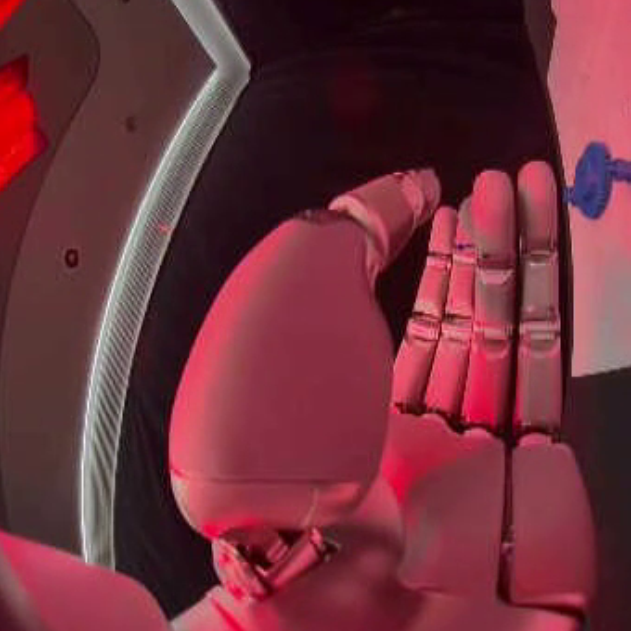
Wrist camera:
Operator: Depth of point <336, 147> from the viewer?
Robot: 75.7 centimetres
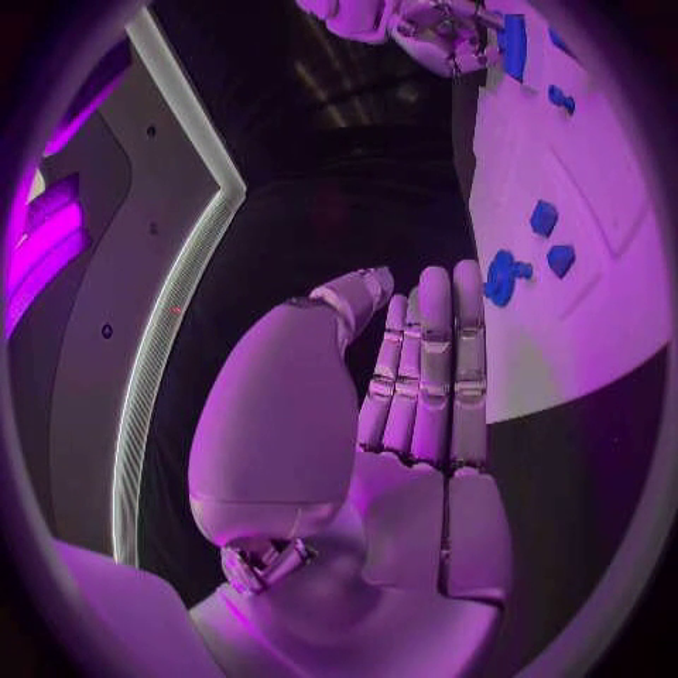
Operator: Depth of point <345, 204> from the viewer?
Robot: 83.7 centimetres
